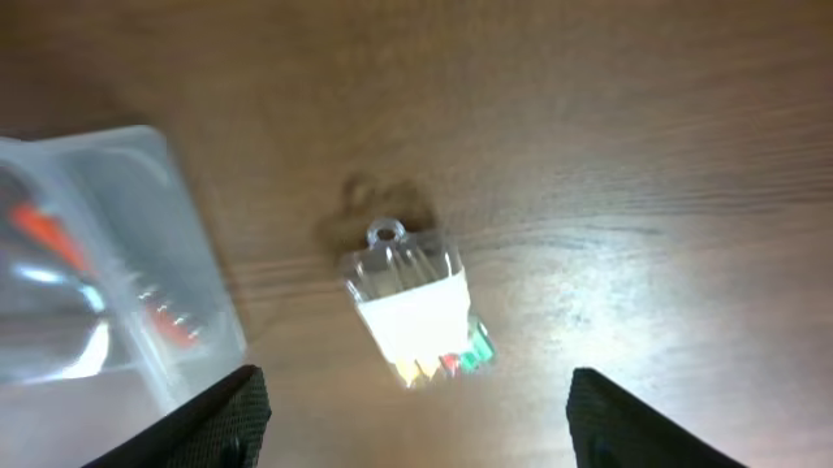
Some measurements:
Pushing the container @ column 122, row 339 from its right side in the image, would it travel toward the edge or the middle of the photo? the edge
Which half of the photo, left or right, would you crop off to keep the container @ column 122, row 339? right
